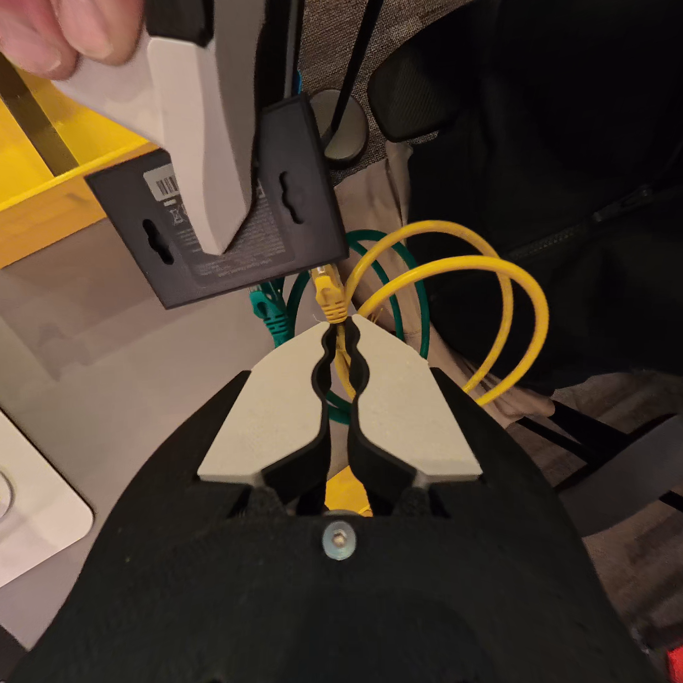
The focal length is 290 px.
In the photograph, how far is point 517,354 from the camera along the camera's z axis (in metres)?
0.316

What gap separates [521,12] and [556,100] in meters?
0.064

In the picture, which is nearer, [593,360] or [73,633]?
[73,633]

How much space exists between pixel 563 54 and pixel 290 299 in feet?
0.763

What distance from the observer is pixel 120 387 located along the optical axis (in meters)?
0.340

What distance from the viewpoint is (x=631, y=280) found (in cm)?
19.7

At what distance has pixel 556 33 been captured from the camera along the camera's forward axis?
7.07 inches

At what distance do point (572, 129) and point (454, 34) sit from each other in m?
0.182

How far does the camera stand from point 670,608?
62.94 inches

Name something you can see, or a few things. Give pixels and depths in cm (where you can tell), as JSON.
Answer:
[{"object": "green plug", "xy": [271, 314], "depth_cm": 13.6}, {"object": "switch", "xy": [313, 228], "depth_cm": 10.5}, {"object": "yellow cord", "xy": [480, 266]}]

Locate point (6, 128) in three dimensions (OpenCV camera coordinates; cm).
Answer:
(-33.8, -21.4, 28.9)

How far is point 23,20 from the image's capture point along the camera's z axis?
68 mm

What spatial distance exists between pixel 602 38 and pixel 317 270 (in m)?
0.217

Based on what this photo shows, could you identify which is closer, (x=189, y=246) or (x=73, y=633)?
(x=73, y=633)

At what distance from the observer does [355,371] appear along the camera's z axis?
10.0 centimetres

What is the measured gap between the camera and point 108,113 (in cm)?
8.1

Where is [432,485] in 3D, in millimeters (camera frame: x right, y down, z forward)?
(20, 31, 61)

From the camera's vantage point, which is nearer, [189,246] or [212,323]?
[189,246]
